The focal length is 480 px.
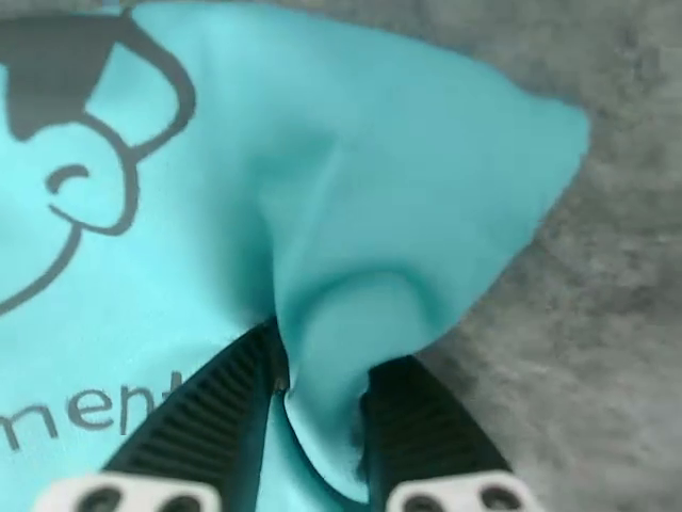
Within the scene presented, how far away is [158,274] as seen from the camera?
12.8 cm

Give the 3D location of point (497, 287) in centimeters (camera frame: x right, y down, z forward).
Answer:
(3.9, 0.9, 11.7)

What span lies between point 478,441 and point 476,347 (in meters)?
0.040

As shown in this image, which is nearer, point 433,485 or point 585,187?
point 433,485

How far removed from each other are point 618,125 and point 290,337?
87 millimetres

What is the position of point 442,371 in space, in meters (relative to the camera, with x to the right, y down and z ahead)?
(0.028, 0.032, 0.128)

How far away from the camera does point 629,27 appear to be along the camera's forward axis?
0.095 metres

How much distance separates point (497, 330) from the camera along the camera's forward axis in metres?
0.122

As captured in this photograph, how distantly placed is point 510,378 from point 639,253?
0.140 ft

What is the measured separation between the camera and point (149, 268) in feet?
0.419

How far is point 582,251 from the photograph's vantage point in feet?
0.370

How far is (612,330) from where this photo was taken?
0.388 feet

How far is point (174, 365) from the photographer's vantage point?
0.134 m

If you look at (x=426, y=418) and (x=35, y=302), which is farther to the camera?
(x=35, y=302)

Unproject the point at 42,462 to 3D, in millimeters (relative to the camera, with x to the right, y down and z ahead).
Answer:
(-88, 63, 145)

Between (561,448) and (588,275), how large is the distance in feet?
0.168

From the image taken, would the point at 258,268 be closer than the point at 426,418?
No

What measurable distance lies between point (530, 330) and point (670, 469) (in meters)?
0.061

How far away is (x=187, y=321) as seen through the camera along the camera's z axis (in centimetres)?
13.2

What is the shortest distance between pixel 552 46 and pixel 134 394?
0.444 ft

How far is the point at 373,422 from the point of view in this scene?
9.3cm
